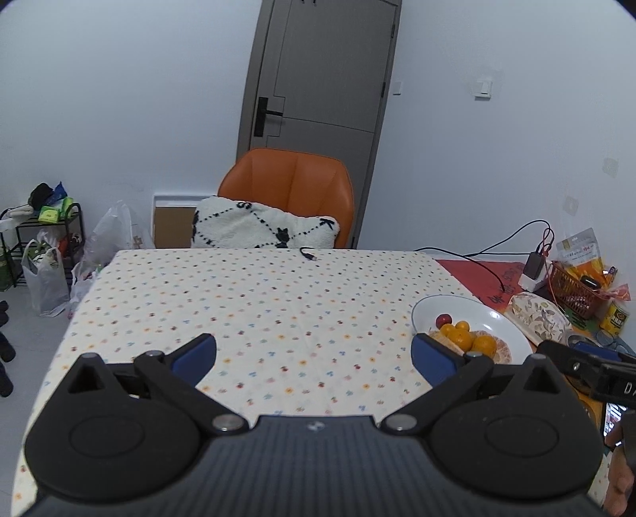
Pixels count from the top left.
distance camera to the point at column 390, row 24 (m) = 1.40
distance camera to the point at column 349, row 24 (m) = 1.35
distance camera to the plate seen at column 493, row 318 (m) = 0.42
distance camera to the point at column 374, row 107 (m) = 1.67
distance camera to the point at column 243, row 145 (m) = 1.56
